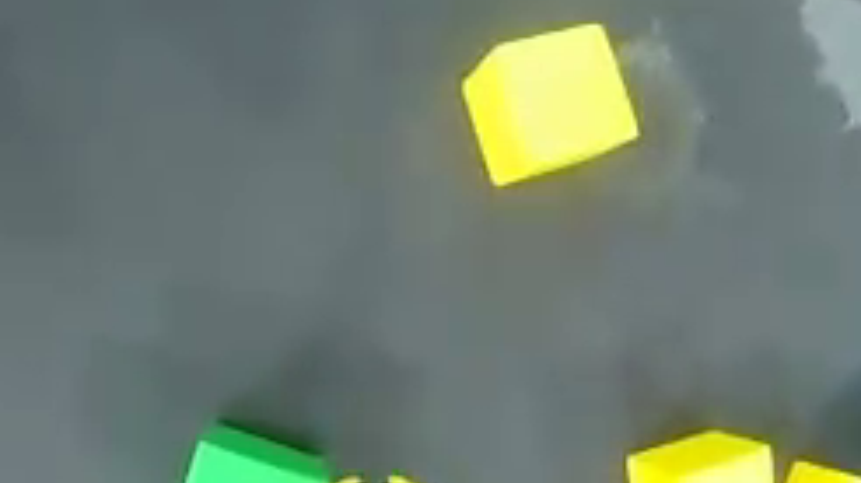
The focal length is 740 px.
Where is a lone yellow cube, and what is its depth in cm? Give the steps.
Pixel: (551, 99)
Edge pixels: (525, 35), (569, 165)
Span in the image = sqrt((569 - 525)^2 + (165 - 35)^2) = 137 px
Actual span: about 3.2 cm
Depth = focal length * actual span / span in the image = 740 * 3.2 / 137 = 17.3 cm
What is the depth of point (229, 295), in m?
0.180
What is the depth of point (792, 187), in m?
0.202
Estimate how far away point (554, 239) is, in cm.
19.1
